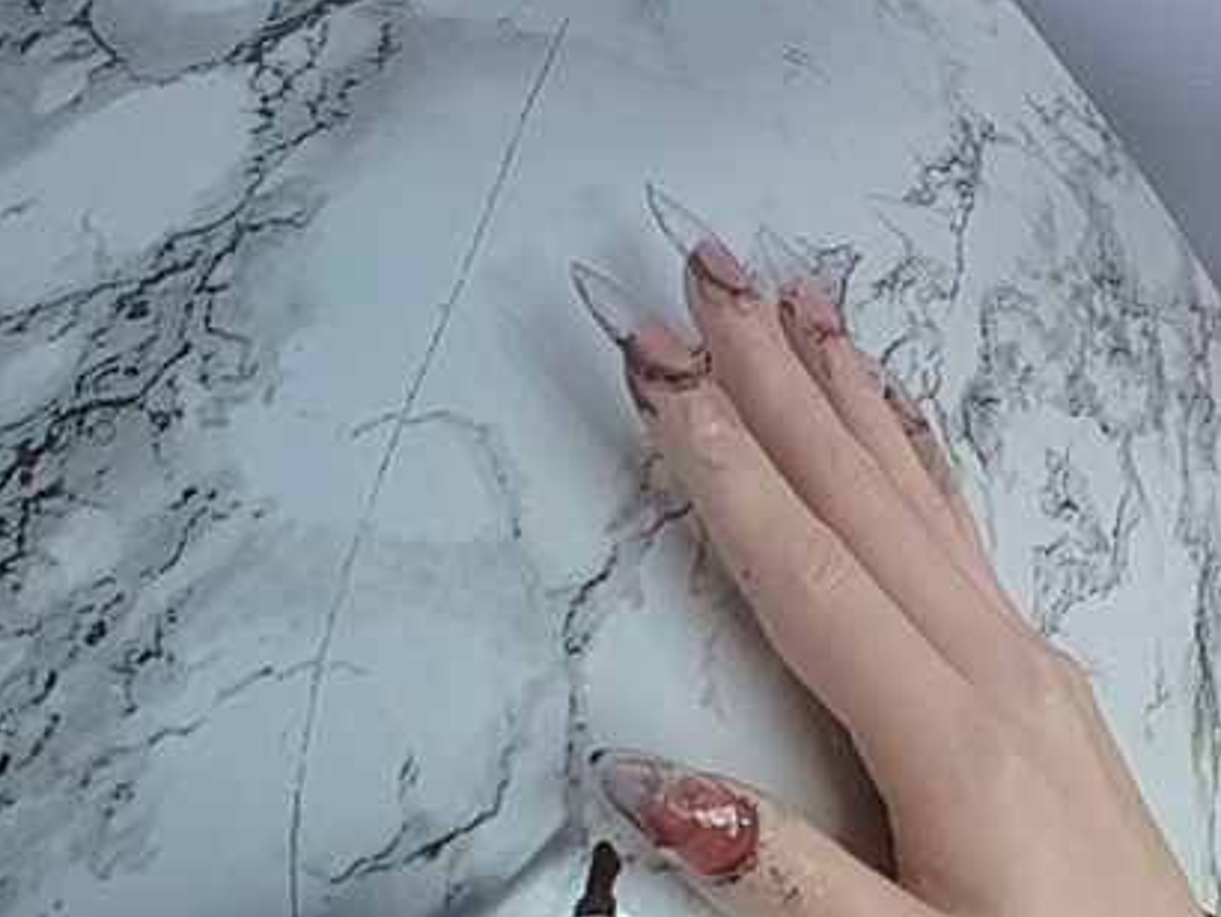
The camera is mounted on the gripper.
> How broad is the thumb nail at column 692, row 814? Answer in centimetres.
1.1cm
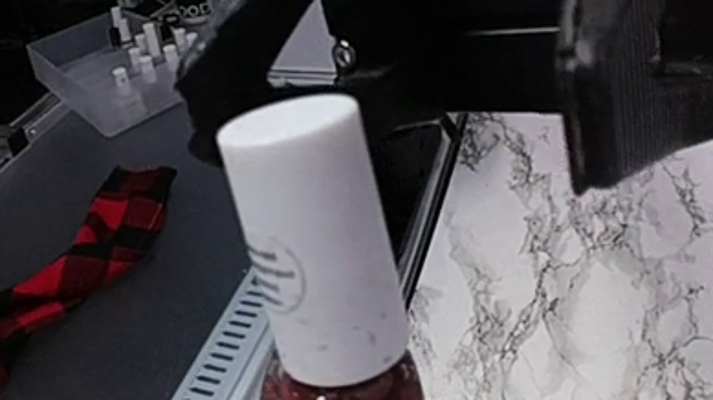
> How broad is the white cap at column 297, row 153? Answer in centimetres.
1.5cm
